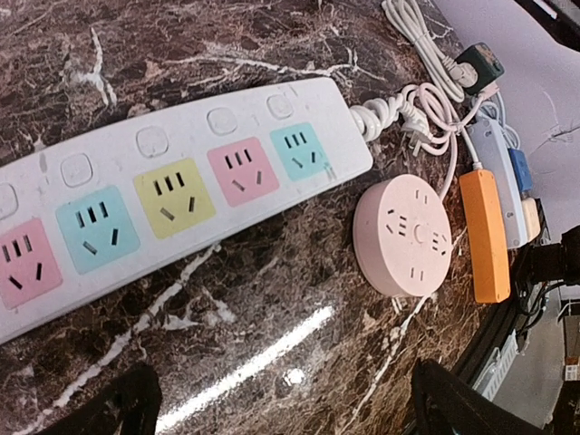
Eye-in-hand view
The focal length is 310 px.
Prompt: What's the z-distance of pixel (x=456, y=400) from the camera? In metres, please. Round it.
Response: 0.06 metres

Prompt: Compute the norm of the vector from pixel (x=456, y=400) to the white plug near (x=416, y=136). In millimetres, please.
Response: 258 millimetres

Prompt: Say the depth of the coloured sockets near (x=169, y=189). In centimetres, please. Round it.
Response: 15 centimetres

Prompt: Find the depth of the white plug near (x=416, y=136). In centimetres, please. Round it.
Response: 27 centimetres

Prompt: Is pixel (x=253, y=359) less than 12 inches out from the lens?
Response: yes

